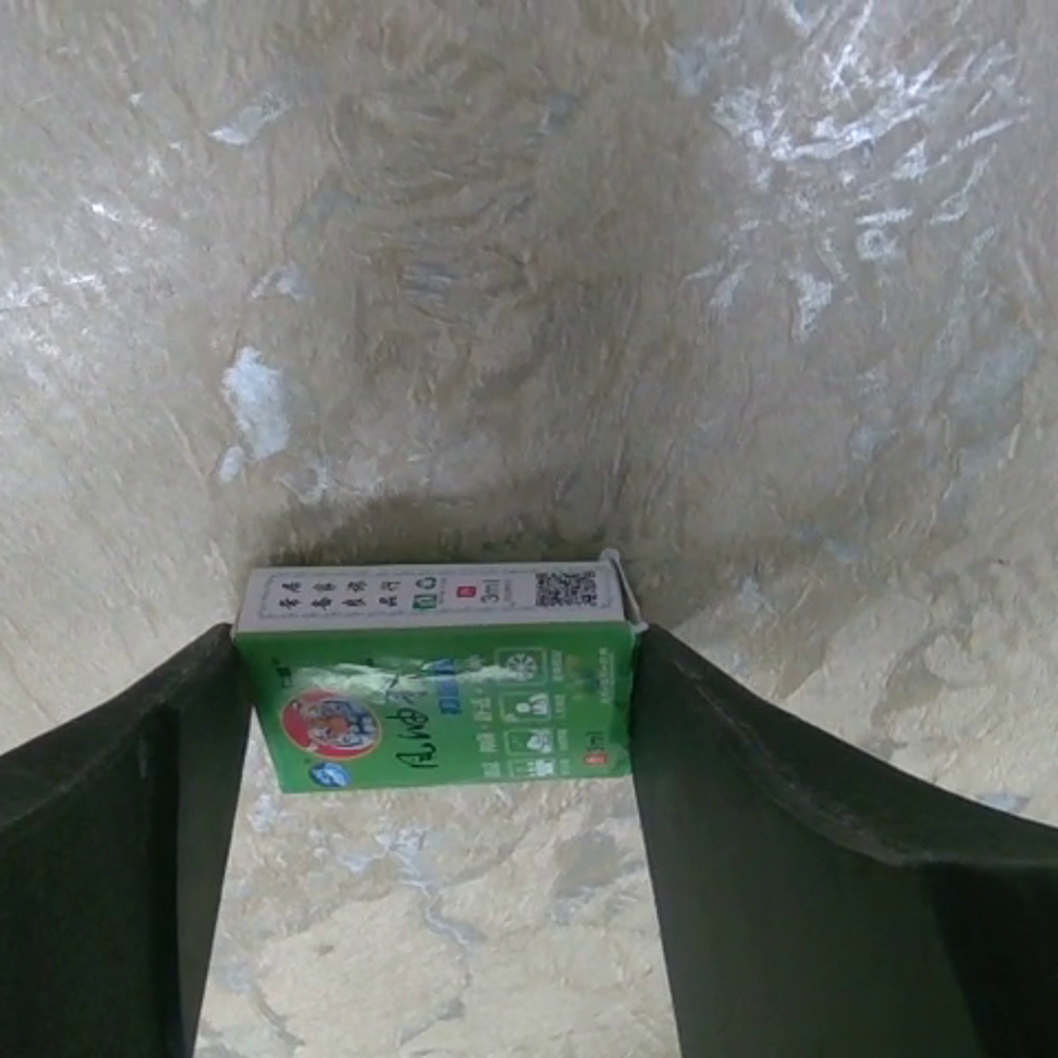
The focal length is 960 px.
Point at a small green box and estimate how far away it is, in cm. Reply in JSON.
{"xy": [439, 673], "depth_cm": 13.4}
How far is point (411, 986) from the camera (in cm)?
21.8
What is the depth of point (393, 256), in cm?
12.0
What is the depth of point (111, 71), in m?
0.109
